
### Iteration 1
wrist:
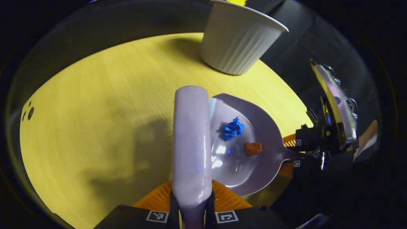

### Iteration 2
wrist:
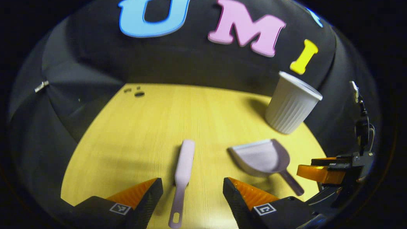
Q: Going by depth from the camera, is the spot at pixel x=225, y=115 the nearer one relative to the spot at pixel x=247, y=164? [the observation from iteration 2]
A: no
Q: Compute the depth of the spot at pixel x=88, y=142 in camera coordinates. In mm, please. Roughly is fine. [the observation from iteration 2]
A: Around 263 mm.
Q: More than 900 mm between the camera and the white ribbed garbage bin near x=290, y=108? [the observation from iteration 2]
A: no
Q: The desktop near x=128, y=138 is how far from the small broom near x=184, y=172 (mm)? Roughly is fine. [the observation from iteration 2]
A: Straight line: 224 mm.
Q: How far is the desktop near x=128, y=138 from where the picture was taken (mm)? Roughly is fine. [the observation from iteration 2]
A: That's 322 mm.
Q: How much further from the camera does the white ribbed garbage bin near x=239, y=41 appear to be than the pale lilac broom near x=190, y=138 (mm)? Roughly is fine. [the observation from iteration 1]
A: It's 110 mm deeper.
